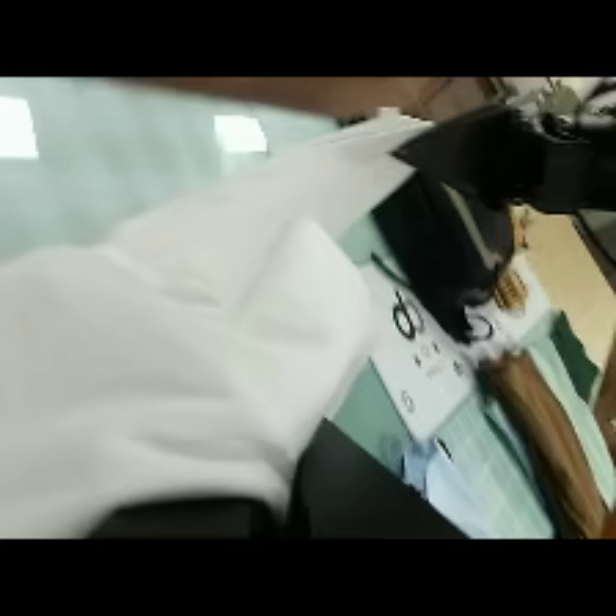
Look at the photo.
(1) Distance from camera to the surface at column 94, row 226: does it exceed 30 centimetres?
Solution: Yes
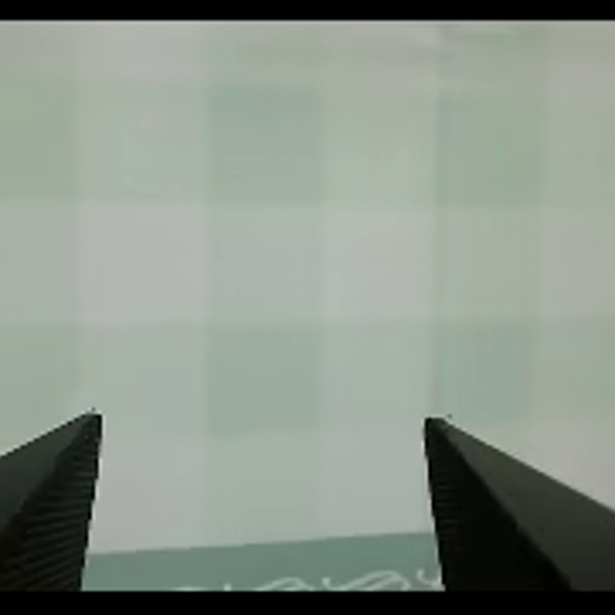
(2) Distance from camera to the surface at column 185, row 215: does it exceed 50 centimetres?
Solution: No
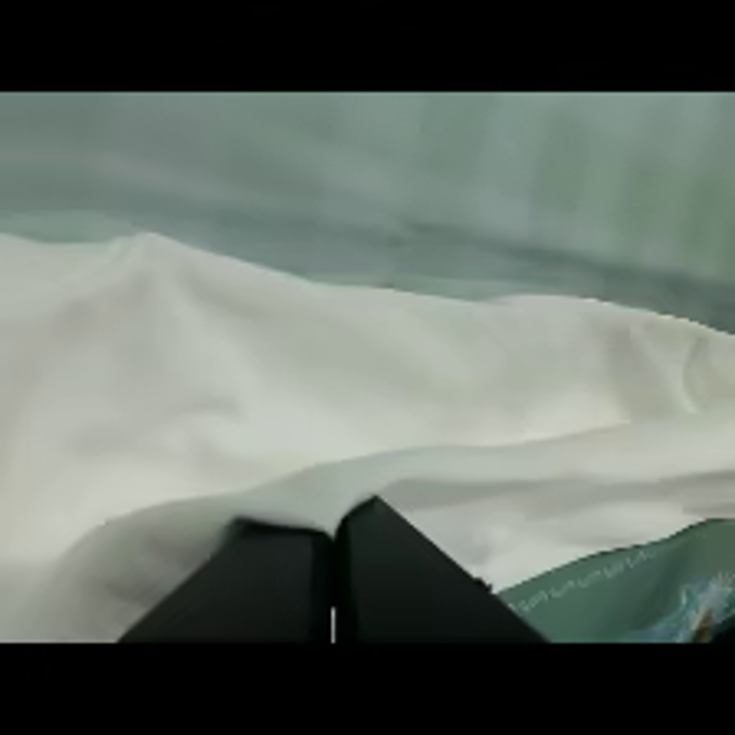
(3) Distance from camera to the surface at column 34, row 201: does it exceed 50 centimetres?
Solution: No
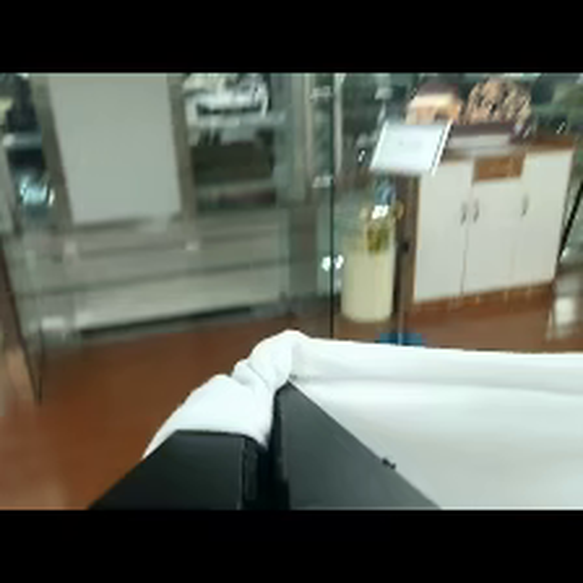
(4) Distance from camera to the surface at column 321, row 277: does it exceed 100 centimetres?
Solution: Yes
